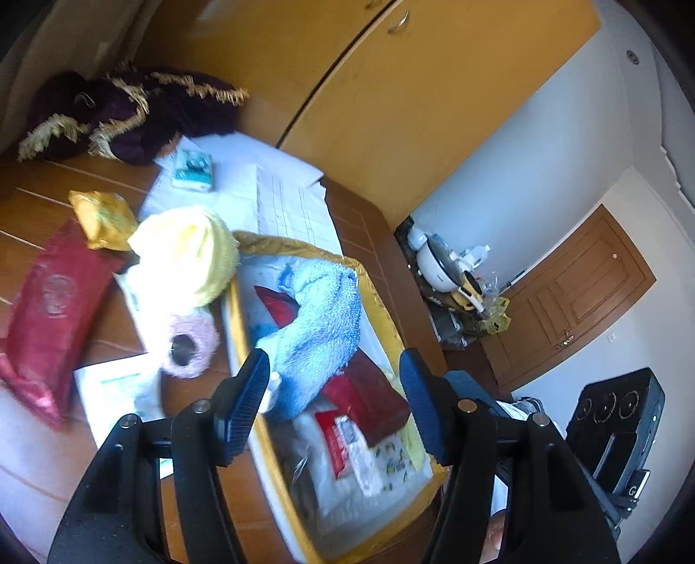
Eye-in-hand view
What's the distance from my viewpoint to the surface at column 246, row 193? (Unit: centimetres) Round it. 36 centimetres.
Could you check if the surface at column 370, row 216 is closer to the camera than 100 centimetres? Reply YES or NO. YES.
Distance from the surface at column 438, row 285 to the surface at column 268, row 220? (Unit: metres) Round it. 0.99 metres.
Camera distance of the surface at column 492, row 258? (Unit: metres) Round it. 2.01 metres.
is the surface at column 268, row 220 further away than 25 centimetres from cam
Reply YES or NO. YES.
